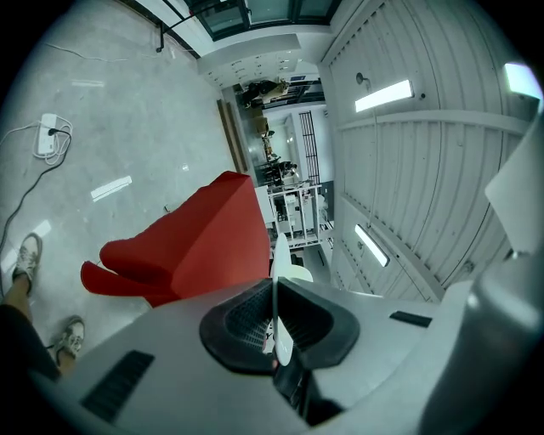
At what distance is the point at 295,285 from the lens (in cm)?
8.6

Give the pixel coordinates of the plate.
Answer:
(280, 259)

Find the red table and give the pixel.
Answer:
(205, 245)

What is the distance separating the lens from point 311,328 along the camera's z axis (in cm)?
6.6

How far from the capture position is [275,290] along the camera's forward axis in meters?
0.097
